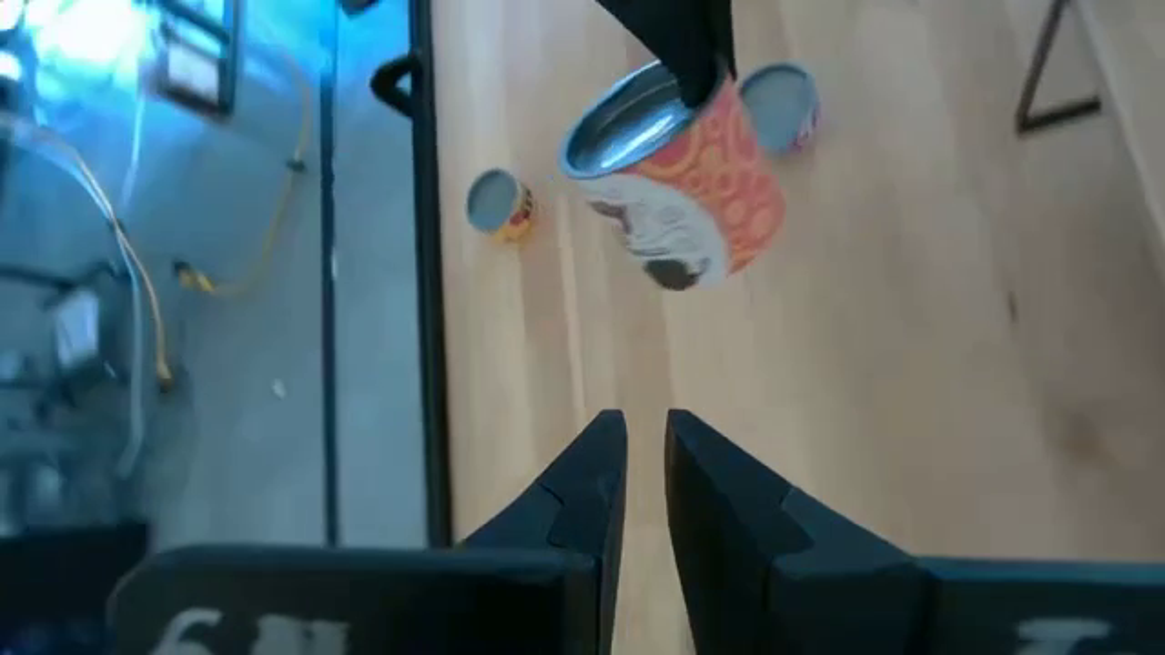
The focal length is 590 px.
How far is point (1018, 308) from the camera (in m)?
0.38
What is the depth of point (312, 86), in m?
2.38
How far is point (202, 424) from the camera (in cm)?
234.8
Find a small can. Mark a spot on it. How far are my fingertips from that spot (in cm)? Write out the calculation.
Where the fingertips would meet: pixel (642, 436), depth ≈ 11.0 cm
Small can: pixel (499, 202), depth ≈ 57.1 cm
Forward = object depth - fingertip depth = 57.1 - 11.0 = 46.1 cm
Right of the fingertips ≈ -9.5 cm
Down from the fingertips ≈ -14.6 cm
Total distance = √(forward² + right² + down²) = √(46.1² + (-9.5)² + (-14.6)²) = 49.3 cm
